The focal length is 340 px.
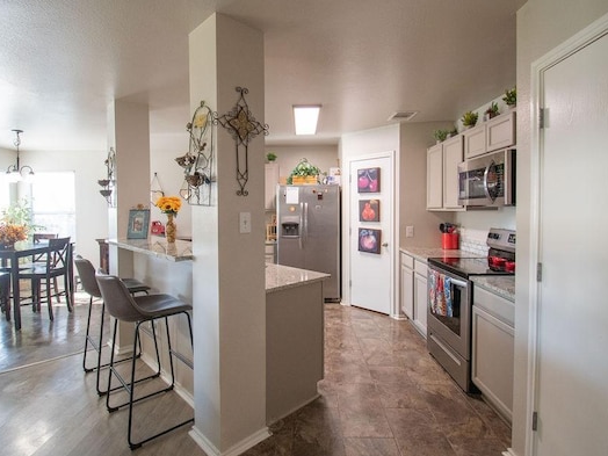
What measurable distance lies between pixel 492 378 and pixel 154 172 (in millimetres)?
5481

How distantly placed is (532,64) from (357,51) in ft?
3.26

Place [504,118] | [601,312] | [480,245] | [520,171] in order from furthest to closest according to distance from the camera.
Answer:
[480,245] > [504,118] > [520,171] > [601,312]

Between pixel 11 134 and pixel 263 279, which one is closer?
pixel 263 279

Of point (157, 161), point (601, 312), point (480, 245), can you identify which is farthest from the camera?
point (157, 161)

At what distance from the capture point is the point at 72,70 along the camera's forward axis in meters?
2.38

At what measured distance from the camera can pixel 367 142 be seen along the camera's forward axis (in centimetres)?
452

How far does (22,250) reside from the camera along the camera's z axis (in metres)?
4.01

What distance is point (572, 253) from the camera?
1.51 m

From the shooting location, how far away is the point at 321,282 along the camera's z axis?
2480 millimetres

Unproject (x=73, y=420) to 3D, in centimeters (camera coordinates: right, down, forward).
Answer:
(-152, 127, 219)

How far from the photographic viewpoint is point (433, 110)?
11.9 ft

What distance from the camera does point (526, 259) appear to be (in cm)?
177

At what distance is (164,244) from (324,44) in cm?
194

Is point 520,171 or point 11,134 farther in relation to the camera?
point 11,134

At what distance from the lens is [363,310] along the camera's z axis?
15.2ft

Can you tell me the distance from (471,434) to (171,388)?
6.85ft

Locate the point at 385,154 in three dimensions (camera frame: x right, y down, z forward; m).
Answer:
(1.01, -0.92, 4.30)

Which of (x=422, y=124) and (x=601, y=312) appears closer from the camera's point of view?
(x=601, y=312)

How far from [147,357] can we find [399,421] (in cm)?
217

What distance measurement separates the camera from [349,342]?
3514 mm

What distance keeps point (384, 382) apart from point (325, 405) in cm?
59

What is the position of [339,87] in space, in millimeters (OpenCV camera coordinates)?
(294, -1197, 2884)
